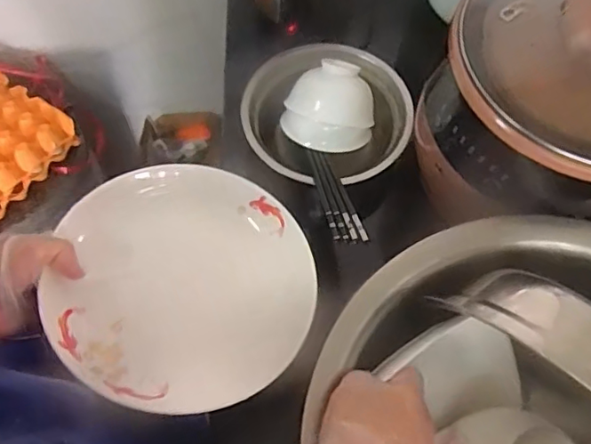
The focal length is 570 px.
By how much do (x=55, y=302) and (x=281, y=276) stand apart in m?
0.19

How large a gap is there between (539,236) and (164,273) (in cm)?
35.3

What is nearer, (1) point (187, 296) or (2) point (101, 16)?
(1) point (187, 296)

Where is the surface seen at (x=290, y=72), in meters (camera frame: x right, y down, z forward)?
(-0.007, -0.188, 0.719)

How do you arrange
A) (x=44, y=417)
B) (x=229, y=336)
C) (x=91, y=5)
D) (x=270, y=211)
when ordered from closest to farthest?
(x=44, y=417) < (x=229, y=336) < (x=270, y=211) < (x=91, y=5)

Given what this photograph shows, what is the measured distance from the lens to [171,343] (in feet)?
1.58

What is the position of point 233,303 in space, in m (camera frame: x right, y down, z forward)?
(-0.056, 0.073, 0.506)

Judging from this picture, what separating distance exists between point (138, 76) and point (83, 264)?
0.85 m

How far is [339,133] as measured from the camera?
699 mm

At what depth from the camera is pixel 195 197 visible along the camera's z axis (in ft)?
1.76

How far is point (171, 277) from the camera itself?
515mm

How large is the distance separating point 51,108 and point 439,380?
0.86 m

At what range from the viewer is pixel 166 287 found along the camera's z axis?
1.672 ft

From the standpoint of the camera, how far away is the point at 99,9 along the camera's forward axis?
1.06 meters

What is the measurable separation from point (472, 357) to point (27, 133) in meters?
0.84

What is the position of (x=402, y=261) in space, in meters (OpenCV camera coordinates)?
(0.098, 0.036, 0.528)

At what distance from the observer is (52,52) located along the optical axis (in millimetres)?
1168

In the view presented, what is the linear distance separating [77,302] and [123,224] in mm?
83

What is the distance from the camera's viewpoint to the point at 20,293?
43.7 cm

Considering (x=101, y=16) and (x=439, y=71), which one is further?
(x=101, y=16)

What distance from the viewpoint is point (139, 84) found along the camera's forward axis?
4.139 feet

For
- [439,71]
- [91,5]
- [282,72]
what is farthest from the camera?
[91,5]

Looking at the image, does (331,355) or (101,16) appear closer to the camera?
(331,355)
